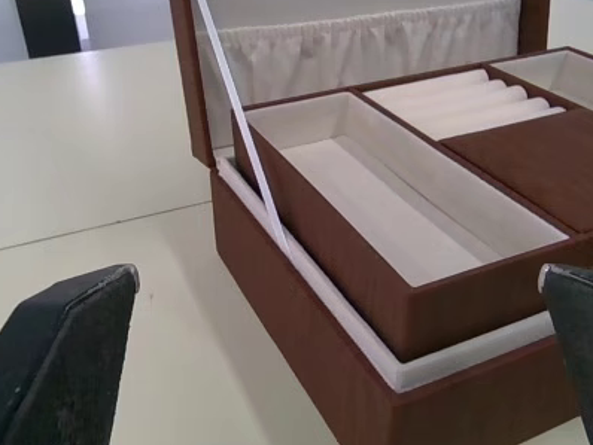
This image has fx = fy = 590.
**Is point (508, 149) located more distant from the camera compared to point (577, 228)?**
yes

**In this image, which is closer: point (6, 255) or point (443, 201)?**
point (443, 201)

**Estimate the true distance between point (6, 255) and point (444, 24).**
0.284 meters

